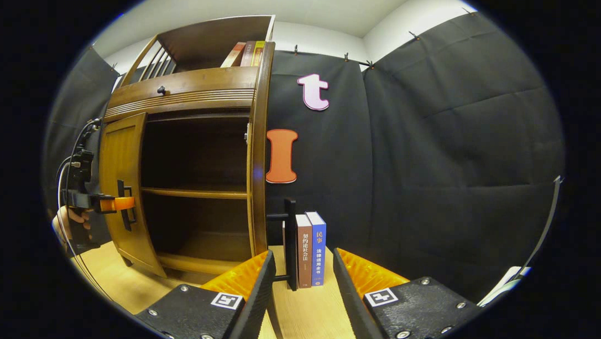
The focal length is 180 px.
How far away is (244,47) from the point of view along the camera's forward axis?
56.2 cm

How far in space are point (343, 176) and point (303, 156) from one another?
26.3 cm

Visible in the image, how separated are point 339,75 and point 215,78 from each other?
3.044 ft

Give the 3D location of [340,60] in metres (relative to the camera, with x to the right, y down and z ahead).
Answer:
(0.300, -0.897, 1.042)

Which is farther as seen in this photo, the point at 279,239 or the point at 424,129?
the point at 279,239

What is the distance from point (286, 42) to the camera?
1442 millimetres

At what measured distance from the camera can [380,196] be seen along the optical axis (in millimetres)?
937

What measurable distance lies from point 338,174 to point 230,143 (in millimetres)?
597

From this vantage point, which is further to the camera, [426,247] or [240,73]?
[426,247]

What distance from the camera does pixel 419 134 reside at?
706 millimetres

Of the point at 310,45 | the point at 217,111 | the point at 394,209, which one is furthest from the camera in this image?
the point at 310,45

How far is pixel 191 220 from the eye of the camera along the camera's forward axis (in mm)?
722

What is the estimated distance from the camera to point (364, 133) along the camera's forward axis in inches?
39.63

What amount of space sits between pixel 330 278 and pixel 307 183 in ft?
1.850

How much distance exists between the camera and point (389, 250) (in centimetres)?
79.5

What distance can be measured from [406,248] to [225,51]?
1.512 metres

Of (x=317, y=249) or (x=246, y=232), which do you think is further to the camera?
(x=246, y=232)

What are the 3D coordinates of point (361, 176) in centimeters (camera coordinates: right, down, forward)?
(35.5, 5.0, 98.9)

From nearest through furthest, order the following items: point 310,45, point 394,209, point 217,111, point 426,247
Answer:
1. point 217,111
2. point 426,247
3. point 394,209
4. point 310,45

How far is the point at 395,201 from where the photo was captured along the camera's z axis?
83.4 centimetres

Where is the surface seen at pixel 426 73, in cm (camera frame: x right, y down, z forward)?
(65.2, -55.4, 60.9)

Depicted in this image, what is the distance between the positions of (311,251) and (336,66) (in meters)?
1.250

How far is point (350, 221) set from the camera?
969mm
